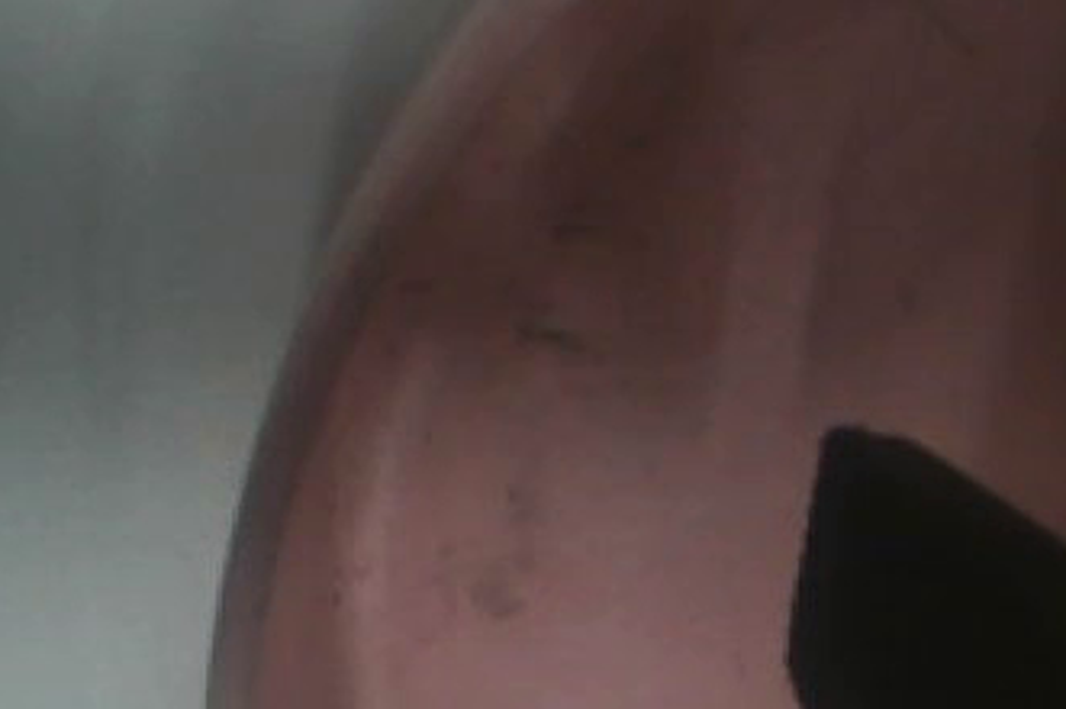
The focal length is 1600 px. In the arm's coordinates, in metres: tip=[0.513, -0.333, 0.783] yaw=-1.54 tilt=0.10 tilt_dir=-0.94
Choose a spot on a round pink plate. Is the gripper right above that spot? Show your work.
Round pink plate: pixel (787, 236)
Spot straight below the gripper: (306, 558)
Gap right in the image ≈ 0.035 m
Gap up in the image ≈ 0.025 m
Image right, in the arm's axes = (cos(yaw), sin(yaw)) = (cos(-1.54), sin(-1.54)) = (0.031, -1.000)
Image up, in the arm's axes = (-sin(yaw), cos(yaw)) = (1.000, 0.031)
Move = gap right · image right + gap up · image up = 0.035 · (0.031, -1.000) + 0.025 · (1.000, 0.031) = (0.026, -0.034) m
New position = tip + move = (0.513, -0.333) + (0.026, -0.034) = (0.539, -0.367) m
Distance to move = √(0.026² + (-0.034)²) = 0.043 m
Lined up (within 0.02 m)? 0.043 ≥ 0.02, so no
